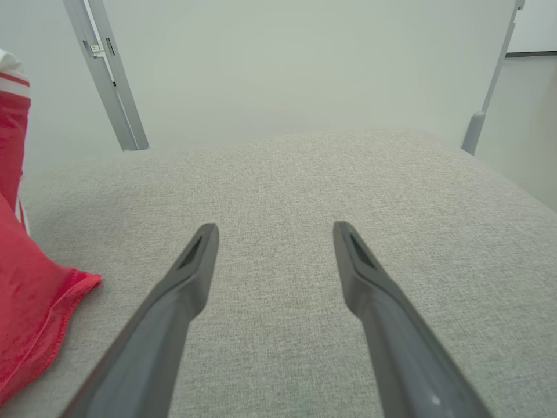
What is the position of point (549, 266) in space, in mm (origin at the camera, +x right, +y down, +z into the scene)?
(210, 45, 224)

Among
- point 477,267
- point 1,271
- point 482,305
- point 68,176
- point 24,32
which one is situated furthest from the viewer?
point 24,32

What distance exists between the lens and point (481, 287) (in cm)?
20.8

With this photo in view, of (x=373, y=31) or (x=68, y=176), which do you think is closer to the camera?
(x=68, y=176)

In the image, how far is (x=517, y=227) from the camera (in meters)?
0.260

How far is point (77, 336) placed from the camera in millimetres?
180

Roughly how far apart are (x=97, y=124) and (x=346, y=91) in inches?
25.68

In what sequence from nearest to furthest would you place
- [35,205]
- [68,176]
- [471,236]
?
[471,236] < [35,205] < [68,176]

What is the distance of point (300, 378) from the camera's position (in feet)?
0.533

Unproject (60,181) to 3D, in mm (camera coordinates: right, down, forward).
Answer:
(-278, -35, 347)

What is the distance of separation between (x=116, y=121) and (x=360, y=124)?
0.657 m

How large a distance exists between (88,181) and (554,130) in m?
2.061

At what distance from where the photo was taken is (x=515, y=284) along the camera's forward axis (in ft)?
0.689

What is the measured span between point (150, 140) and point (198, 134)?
5.15 inches

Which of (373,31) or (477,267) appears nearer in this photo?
(477,267)

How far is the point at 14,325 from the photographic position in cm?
16.0

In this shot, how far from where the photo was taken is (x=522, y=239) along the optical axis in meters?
0.247

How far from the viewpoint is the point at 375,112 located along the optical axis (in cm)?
80.4

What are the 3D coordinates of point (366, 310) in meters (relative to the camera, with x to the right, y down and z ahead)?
(0.024, 0.028, 0.078)

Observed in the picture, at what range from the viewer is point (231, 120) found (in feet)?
2.473

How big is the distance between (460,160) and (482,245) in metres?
0.173

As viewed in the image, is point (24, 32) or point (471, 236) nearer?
point (471, 236)

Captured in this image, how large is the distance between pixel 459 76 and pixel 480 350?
0.835m
